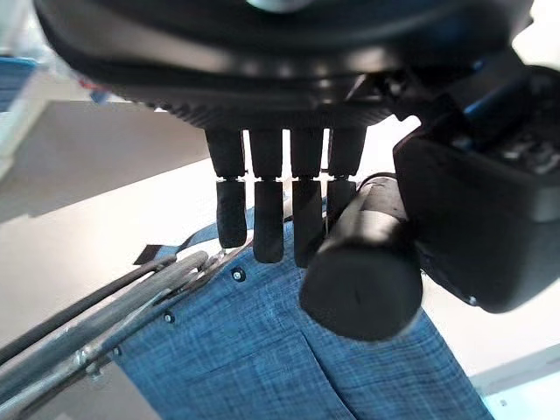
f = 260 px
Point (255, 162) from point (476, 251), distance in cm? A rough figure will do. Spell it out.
nine centimetres
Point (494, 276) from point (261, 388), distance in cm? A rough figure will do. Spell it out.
thirty-seven centimetres
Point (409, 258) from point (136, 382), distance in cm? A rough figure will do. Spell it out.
fifty centimetres
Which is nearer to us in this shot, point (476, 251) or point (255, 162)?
point (476, 251)
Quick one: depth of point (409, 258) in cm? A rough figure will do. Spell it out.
seven centimetres
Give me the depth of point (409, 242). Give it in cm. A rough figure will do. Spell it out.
seven centimetres
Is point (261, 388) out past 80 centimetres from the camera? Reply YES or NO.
NO
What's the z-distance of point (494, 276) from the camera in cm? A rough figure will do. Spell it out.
six centimetres
